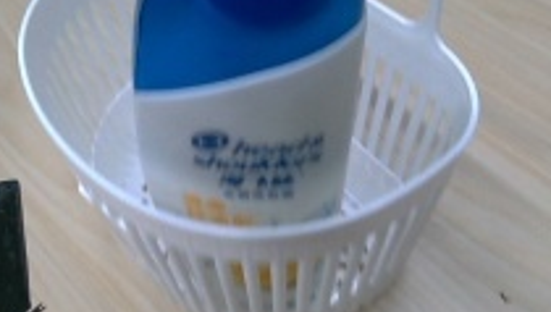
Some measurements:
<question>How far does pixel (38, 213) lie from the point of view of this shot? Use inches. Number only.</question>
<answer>10.5</answer>
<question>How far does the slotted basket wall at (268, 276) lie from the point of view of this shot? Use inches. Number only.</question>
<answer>7.2</answer>
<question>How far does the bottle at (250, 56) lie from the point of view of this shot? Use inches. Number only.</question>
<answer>5.4</answer>
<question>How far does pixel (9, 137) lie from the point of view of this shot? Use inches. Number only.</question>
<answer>11.6</answer>
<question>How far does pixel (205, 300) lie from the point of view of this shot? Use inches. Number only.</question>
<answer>7.9</answer>
